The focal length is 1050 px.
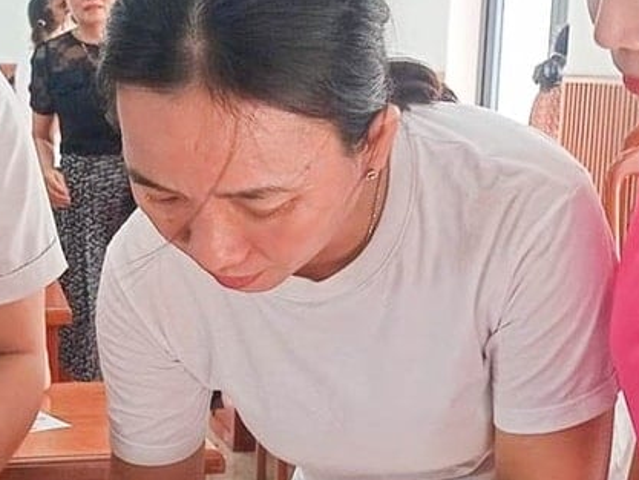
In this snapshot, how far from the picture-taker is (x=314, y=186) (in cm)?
75

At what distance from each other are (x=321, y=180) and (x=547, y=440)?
0.28m

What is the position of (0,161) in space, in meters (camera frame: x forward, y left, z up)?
(0.96, 0.30, 0.07)

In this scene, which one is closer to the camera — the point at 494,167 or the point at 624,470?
the point at 494,167

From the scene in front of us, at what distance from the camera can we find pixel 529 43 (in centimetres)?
423

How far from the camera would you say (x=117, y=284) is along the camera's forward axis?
904mm

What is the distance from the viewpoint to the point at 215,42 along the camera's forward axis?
0.67 metres

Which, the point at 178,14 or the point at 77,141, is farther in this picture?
the point at 77,141

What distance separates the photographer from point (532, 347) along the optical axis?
33.1 inches

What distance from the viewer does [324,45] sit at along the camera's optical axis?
70cm

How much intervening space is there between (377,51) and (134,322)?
334mm

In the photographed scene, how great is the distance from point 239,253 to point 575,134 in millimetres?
2964

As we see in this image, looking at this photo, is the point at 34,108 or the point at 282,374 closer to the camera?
the point at 282,374

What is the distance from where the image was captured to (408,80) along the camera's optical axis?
3.10 feet

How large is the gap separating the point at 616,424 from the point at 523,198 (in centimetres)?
34

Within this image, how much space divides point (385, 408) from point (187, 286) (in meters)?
0.19

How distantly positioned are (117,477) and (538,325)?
41cm

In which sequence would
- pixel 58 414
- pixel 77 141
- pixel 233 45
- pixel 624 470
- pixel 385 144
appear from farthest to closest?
pixel 77 141, pixel 58 414, pixel 624 470, pixel 385 144, pixel 233 45

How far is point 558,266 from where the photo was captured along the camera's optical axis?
2.74ft

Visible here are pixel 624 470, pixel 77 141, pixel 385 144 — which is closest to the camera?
pixel 385 144

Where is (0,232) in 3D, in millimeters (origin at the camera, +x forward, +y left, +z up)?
(972, 303, 7)

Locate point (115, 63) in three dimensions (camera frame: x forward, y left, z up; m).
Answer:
(0.71, 0.14, 0.12)

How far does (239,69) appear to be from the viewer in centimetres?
68
